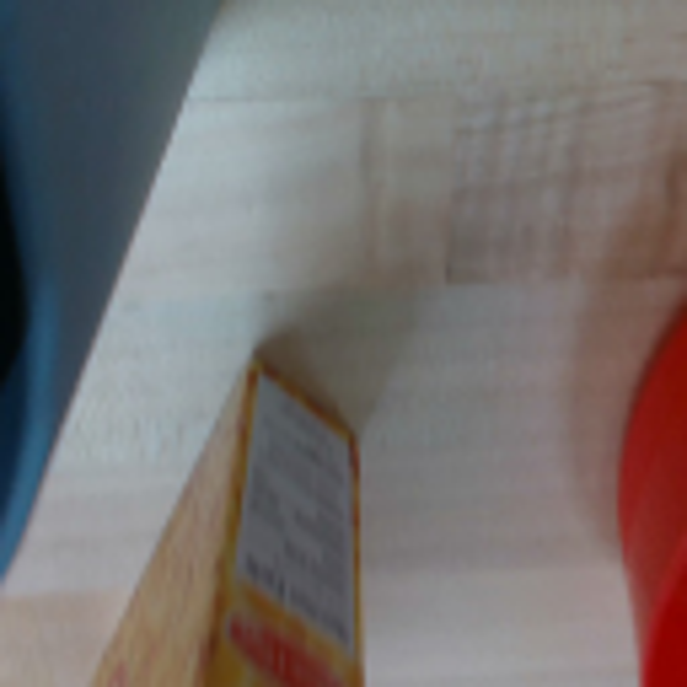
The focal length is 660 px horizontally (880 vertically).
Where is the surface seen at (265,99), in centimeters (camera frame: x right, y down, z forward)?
(-1.6, -3.8, 13.9)

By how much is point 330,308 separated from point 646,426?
0.260ft

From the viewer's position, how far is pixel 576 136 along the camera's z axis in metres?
0.14

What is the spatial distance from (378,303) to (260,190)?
1.34 inches

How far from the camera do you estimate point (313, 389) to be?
0.17 meters

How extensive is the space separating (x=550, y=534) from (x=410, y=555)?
3.9 centimetres

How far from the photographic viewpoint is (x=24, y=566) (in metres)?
0.19

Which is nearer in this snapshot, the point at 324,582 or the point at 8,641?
the point at 324,582

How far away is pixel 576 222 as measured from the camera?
0.15m

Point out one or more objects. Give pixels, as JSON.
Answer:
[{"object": "blurred blue mass", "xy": [56, 244]}]

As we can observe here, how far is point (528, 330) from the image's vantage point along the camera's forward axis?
16.1cm

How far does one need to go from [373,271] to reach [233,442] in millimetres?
43

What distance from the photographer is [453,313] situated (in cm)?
15.9

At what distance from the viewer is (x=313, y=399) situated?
16.7cm

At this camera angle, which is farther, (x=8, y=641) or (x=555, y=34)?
(x=8, y=641)

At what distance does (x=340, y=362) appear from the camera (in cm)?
16.3

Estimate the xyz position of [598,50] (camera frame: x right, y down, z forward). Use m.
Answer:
(0.052, -0.044, 0.137)
